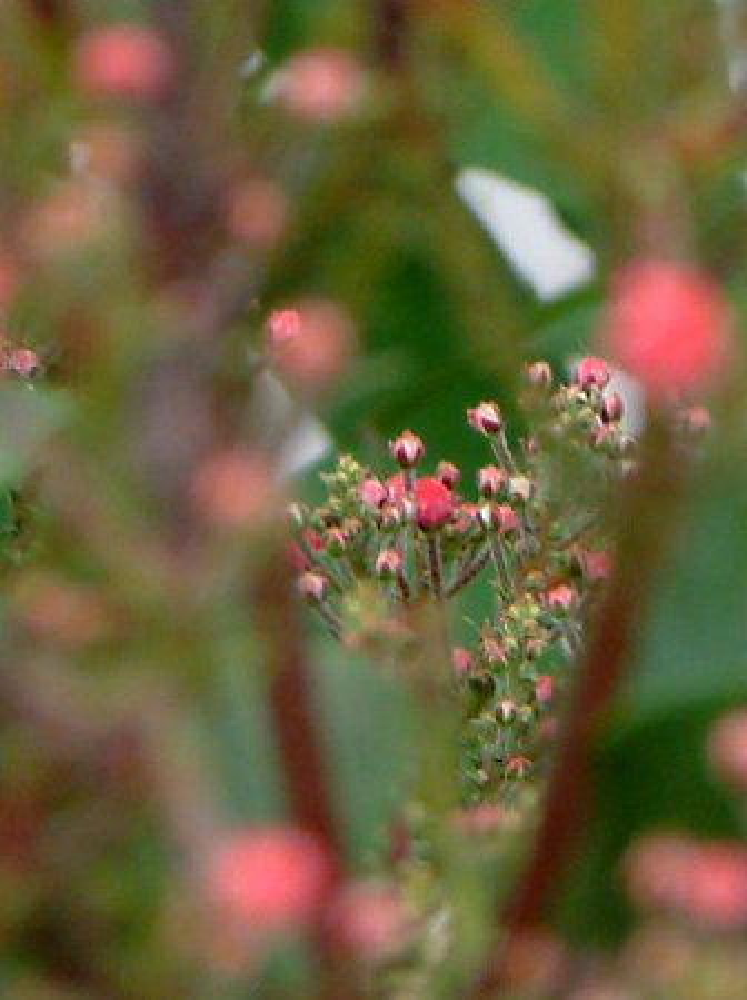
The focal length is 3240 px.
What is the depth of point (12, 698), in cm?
24.1
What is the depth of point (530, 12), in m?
0.30
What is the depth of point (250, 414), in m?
0.25
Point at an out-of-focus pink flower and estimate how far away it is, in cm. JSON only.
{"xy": [668, 327], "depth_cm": 23.1}
